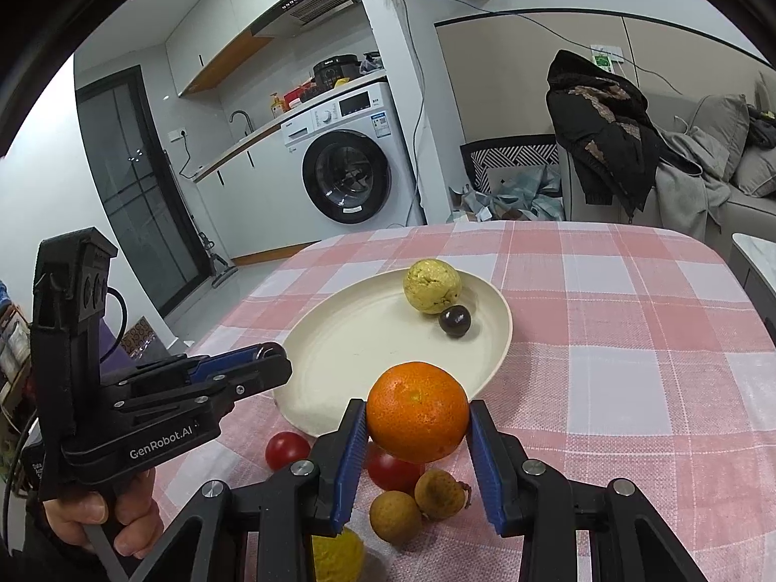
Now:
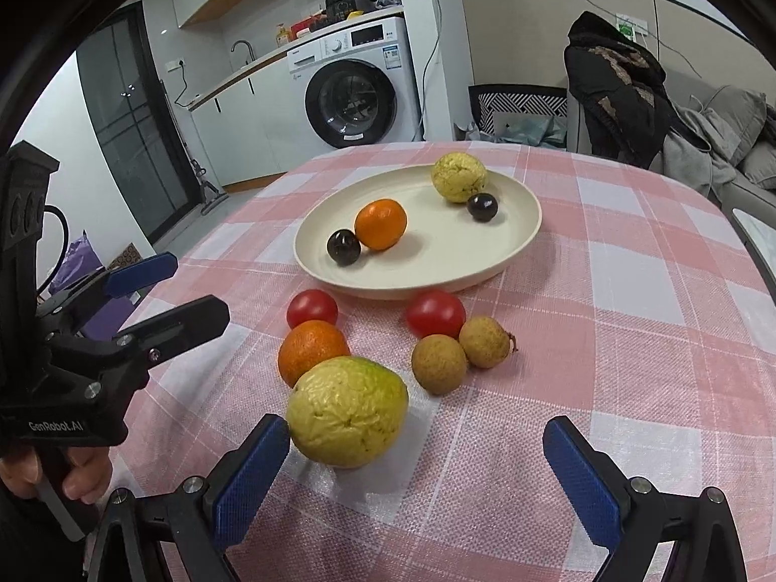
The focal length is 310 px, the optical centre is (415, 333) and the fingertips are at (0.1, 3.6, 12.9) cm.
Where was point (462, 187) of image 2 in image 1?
[433, 300]
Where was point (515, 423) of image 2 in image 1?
[468, 569]
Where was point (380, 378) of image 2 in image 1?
[331, 545]
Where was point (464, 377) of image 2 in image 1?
[421, 527]
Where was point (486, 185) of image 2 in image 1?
[460, 293]
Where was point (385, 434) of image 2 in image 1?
out of view
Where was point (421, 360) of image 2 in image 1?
[375, 520]
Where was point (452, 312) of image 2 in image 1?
[407, 468]
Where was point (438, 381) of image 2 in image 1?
[392, 536]
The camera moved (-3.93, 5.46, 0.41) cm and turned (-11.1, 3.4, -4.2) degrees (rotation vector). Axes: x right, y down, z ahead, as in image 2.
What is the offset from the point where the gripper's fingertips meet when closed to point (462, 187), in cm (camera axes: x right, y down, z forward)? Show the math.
Same point in image 1: (433, 300)
Lens distortion: too large to triangulate
Estimated depth ~ 26.1 cm
Right of the camera ~ 4.3 cm
Down from the camera ~ -13.6 cm
Offset = (right, down, depth) - fingertips = (4.3, -13.6, 26.1) - (0.1, 3.6, 12.9) = (4.2, -17.2, 13.2) cm
Between the fingers? no
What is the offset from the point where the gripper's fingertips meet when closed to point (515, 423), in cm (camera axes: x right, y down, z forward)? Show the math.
Same point in image 1: (468, 569)
Lens distortion: large, but it mostly cancels out here
With the camera's turn undone = (468, 569) rotated by (11.1, -3.4, 4.2) degrees = (431, 486)
Shift in x = 431 - 515 = -84 px
Pixels from centre = 431 - 415 = 16 px
Depth = (focal length * move right - pixels from centre * move ahead) / shift = (310 * (-3.93) - 16 * 0.41) / (-84) = (-1218.3 - 6.56) / (-84) = -1224.86 / (-84) = 14.6 cm
Right of the camera ~ 5.0 cm
Down from the camera ~ 4.5 cm
Offset = (right, down, depth) - fingertips = (5.0, 4.5, 14.6) - (0.1, 3.6, 12.9) = (4.9, 0.9, 1.7) cm
Between the fingers? maybe
